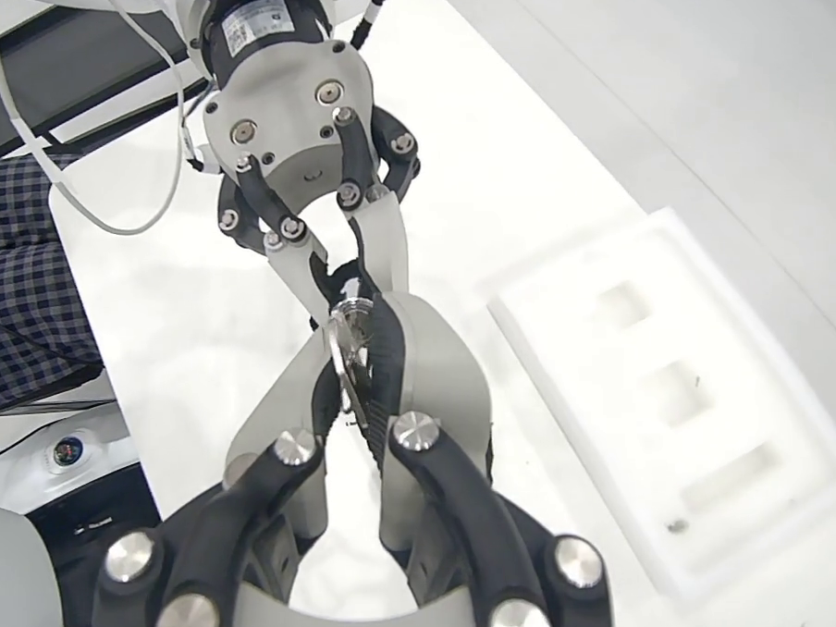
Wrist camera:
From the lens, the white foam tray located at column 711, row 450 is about 0.38 m away.
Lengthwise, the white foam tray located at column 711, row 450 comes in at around 0.31 m.
